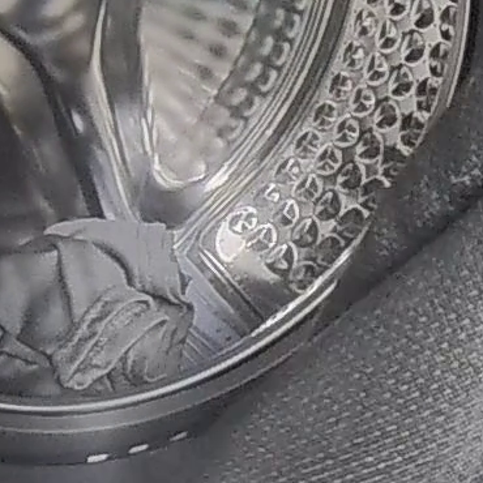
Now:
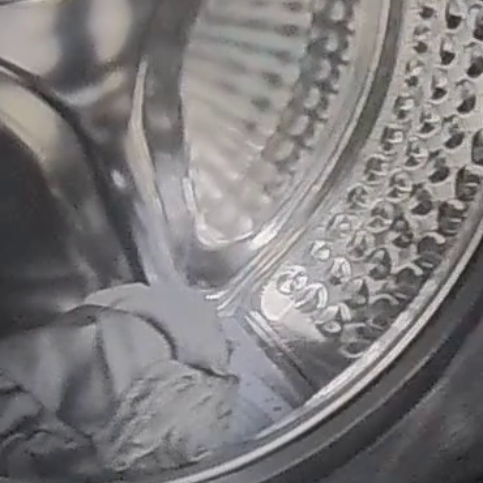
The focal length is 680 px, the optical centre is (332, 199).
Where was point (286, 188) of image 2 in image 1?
[239, 132]
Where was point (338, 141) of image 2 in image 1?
[291, 88]
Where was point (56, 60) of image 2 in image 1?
[19, 0]
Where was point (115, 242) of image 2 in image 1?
[73, 179]
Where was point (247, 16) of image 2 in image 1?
out of view
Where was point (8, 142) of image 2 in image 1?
out of view
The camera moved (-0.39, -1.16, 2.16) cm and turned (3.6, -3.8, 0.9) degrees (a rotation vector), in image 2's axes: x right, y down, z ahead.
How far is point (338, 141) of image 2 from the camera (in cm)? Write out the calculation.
In image 1: (291, 88)
Lens distortion: small
Corrected for the turn = (291, 88) rotated by (-3.6, 3.8, -0.9) degrees = (335, 132)
Parallax in y = 132 - 141 = -9 px, too small to triangulate
Depth by eye ≈ 54.8 cm
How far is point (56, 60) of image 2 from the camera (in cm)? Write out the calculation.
In image 1: (19, 0)
Lens distortion: too large to triangulate
Depth by eye ≈ 40.3 cm
